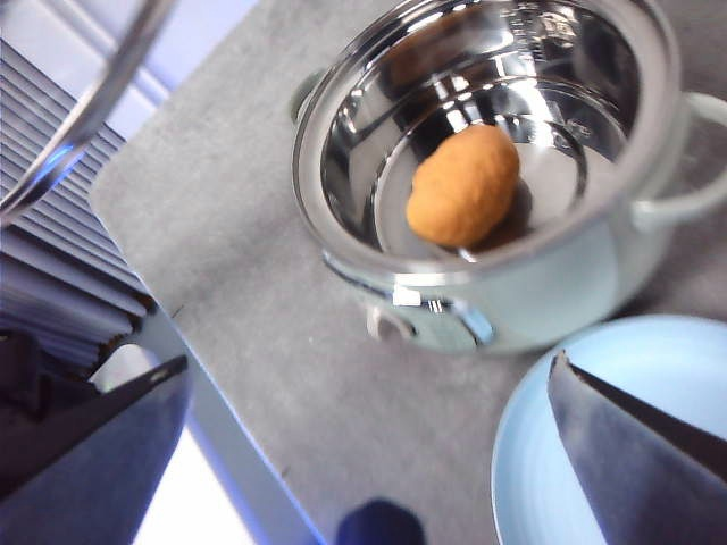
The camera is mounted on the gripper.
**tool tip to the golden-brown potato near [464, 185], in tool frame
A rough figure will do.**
6 centimetres to the right / 1 centimetre up / 21 centimetres forward

